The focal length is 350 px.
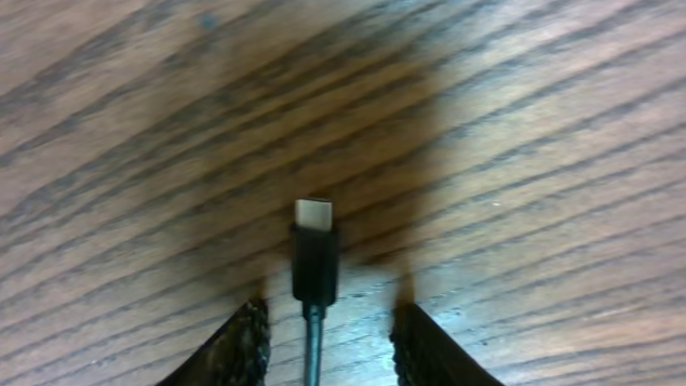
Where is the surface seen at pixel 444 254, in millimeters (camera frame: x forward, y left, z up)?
(91, -26, -16)

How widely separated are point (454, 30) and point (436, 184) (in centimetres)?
3.4

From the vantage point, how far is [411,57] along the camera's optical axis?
0.075m

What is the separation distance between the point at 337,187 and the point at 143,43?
5.3 cm

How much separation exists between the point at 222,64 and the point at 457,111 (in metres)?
0.053

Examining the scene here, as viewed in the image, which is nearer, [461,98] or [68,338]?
[461,98]

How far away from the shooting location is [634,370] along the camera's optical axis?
0.338 ft

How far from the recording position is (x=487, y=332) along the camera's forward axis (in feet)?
0.324

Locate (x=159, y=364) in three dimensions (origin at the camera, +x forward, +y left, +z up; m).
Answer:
(0.103, 0.055, -0.051)

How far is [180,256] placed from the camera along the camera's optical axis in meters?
0.091

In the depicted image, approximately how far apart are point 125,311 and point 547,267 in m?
0.115

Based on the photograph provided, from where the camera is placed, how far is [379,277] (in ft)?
0.305

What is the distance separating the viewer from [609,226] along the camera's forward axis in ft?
0.289

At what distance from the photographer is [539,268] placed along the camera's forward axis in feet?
0.302

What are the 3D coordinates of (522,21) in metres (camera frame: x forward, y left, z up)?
(0.073, -0.038, 0.036)

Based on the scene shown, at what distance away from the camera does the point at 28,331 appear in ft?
0.326

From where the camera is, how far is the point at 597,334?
0.325 feet

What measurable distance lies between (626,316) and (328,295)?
0.272ft

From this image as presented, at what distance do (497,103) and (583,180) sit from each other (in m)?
0.029
